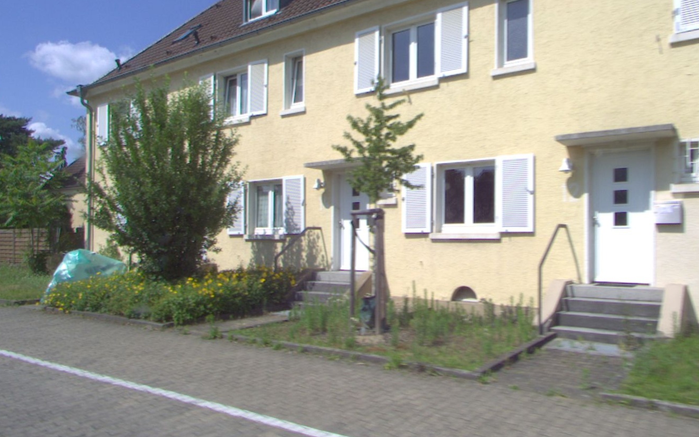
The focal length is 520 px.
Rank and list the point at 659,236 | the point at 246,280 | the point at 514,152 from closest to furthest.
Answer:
the point at 659,236
the point at 514,152
the point at 246,280

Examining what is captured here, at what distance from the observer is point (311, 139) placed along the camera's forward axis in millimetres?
12406

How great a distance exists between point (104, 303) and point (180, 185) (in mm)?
2630

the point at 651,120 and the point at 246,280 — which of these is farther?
the point at 246,280

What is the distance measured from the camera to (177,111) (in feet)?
39.9

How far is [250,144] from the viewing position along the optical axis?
45.4 ft

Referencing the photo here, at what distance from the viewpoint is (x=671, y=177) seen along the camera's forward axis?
752 cm

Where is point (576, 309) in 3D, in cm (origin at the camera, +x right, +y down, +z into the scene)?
(349, 135, 767)

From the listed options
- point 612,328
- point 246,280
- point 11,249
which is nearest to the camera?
point 612,328

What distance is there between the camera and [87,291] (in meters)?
10.7

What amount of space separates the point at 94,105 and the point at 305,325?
14.6m

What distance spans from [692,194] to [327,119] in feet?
24.9

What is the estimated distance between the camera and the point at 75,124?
2697 inches

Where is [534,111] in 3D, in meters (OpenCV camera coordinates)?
(3.27, -1.81, 8.95)

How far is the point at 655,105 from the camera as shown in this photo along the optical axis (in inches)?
303

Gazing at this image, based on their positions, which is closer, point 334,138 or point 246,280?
point 246,280

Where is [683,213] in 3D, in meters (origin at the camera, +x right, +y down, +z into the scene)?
(4.99, -0.08, 7.33)

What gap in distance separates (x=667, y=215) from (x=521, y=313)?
2619mm

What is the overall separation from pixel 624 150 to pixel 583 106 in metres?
0.99

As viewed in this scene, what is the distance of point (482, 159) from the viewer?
9567mm

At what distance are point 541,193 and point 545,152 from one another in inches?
26.6

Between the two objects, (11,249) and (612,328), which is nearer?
(612,328)

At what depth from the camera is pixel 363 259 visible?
11.6m
